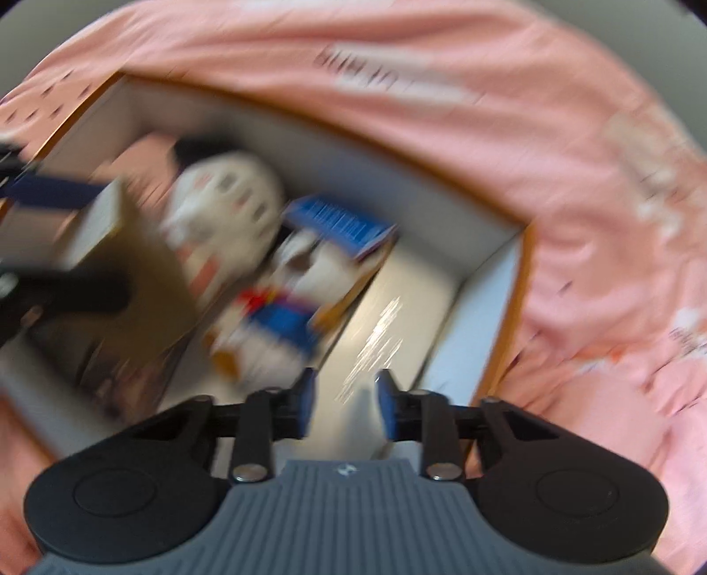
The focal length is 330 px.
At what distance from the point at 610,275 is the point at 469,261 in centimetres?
18.7

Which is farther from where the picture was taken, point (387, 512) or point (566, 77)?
point (566, 77)

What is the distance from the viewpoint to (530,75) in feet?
0.787

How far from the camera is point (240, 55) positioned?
0.916ft

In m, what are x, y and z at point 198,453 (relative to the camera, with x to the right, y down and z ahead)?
(-0.034, 0.034, 0.064)

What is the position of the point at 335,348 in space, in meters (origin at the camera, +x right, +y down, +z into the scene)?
(-0.007, 0.028, 0.198)

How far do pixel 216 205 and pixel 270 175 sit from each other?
46 mm

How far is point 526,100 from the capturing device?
0.246 metres

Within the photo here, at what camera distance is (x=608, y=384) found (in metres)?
0.175

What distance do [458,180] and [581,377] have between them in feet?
0.551

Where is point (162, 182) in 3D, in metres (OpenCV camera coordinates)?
(-0.124, -0.081, 0.187)

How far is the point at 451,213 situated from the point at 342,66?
0.221 metres

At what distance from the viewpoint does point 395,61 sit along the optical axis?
0.260 metres

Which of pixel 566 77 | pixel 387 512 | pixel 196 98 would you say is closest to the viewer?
pixel 387 512

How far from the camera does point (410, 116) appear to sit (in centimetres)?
25.2

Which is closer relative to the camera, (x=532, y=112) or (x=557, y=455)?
(x=557, y=455)

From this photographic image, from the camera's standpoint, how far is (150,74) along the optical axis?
0.156 m

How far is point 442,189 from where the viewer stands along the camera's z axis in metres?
0.158

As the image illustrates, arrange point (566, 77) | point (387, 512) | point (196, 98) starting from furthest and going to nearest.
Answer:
1. point (566, 77)
2. point (196, 98)
3. point (387, 512)

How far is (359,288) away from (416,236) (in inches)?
2.04

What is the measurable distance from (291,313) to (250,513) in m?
0.141

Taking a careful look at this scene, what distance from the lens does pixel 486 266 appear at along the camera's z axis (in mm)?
189

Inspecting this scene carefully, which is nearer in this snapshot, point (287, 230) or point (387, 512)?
point (387, 512)
